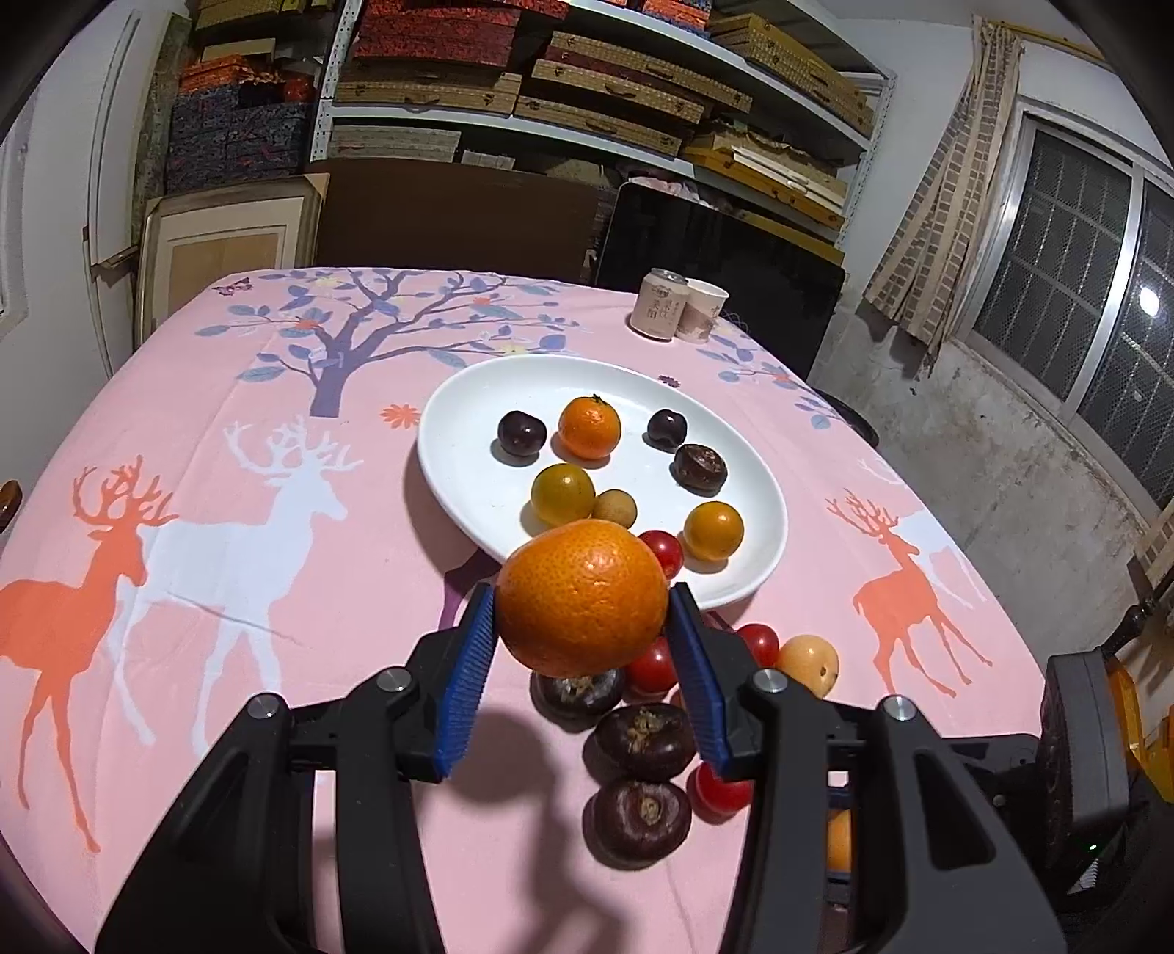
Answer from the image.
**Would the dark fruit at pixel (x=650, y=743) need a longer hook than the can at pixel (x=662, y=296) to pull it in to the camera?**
No

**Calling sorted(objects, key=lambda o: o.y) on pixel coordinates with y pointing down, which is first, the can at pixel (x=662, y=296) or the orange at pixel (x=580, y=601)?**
The can

